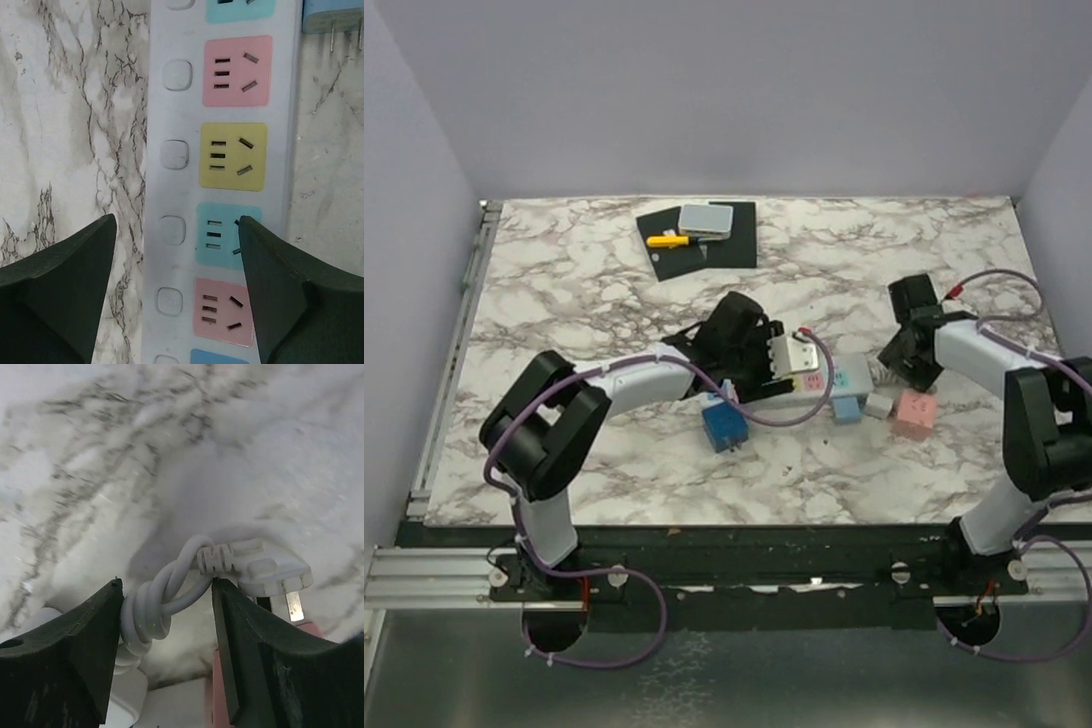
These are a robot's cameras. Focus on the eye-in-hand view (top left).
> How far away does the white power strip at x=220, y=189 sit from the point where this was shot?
15.7 cm
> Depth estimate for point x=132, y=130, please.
20.4 cm
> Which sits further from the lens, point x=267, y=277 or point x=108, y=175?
Point x=108, y=175
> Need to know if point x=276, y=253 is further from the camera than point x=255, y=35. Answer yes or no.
No
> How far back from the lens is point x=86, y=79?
21.4 cm
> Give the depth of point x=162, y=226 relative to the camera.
17.0 cm
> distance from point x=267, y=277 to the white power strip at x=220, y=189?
6.7 cm
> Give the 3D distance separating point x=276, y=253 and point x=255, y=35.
10.8 cm
